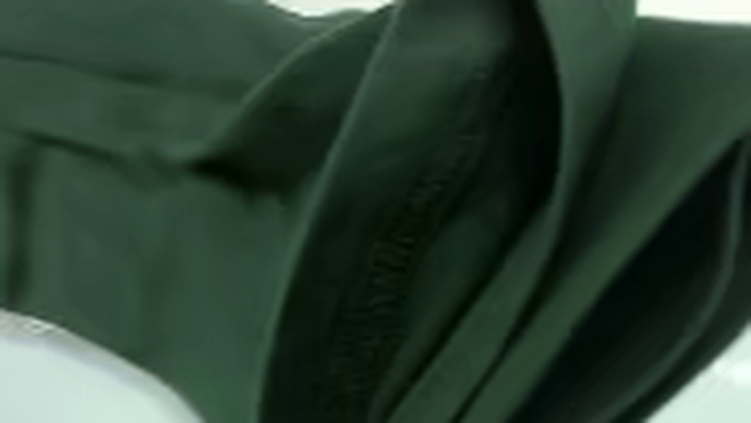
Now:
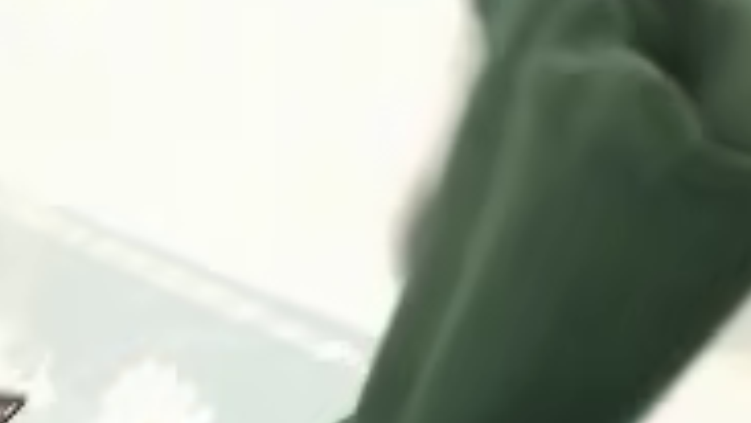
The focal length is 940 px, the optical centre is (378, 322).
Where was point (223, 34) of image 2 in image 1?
out of view
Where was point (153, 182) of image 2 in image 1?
out of view
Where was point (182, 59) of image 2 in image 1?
out of view
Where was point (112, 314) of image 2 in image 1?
out of view
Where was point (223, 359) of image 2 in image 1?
out of view
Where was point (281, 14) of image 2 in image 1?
out of view
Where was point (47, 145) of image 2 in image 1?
out of view
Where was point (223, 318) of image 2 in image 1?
out of view
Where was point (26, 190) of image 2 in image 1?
out of view
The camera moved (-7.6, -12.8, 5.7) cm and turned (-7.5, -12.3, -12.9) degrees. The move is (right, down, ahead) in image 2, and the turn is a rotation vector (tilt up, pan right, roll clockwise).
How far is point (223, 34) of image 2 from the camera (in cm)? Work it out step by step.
Match in image 1: out of view, so can't triangulate
Depth by eye ≈ 53.3 cm
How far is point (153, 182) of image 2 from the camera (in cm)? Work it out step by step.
Match in image 1: out of view, so can't triangulate
Depth by eye ≈ 58.8 cm
